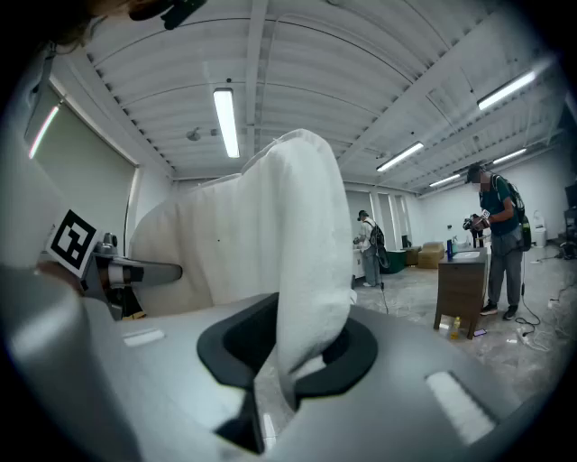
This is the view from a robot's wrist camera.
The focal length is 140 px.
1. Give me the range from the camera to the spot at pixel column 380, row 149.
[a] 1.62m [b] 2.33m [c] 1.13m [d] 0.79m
[b] 2.33m
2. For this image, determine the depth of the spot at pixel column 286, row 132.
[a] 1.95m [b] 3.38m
[a] 1.95m
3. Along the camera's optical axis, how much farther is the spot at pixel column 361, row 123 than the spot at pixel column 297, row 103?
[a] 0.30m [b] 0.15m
[a] 0.30m
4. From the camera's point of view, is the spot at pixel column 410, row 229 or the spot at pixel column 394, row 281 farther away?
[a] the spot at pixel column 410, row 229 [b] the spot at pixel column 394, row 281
[a] the spot at pixel column 410, row 229
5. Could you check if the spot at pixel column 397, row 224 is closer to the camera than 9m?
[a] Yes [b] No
[a] Yes
